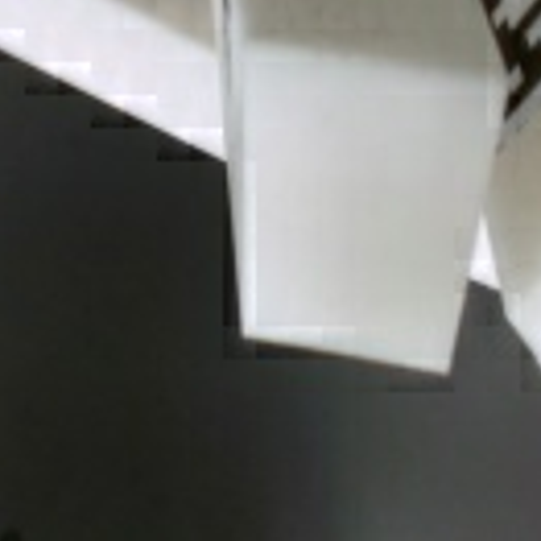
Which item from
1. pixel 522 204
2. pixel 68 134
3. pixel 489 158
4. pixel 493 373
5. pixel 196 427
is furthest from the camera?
pixel 196 427

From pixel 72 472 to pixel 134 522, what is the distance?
0.04 metres

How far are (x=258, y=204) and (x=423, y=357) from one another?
33mm

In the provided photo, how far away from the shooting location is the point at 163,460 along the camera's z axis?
0.31m

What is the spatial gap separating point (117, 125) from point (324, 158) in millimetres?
150

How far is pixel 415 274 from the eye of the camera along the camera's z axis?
10.3cm

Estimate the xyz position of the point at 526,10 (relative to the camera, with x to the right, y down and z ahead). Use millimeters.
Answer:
(50, -29, 128)

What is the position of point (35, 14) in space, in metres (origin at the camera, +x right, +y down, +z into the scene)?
(-0.064, -0.039, 0.176)

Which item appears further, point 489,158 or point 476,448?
point 476,448

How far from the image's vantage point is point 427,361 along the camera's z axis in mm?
111

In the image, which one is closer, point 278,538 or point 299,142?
point 299,142

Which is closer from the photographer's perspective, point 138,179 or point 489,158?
point 489,158

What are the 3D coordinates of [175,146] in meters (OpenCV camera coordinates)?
(-0.034, -0.025, 0.232)

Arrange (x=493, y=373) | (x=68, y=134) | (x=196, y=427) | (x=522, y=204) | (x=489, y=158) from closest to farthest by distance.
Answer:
(x=489, y=158)
(x=522, y=204)
(x=68, y=134)
(x=493, y=373)
(x=196, y=427)

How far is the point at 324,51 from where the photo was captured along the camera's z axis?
0.291 ft

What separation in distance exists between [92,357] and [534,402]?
0.612 ft

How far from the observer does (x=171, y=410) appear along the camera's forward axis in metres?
0.29

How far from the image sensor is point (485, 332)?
257mm

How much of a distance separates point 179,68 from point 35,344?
0.14 metres

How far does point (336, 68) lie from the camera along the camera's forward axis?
8.9 centimetres

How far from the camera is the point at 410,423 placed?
0.28 m

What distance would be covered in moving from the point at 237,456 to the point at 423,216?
0.707 feet

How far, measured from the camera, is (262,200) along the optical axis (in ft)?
0.33
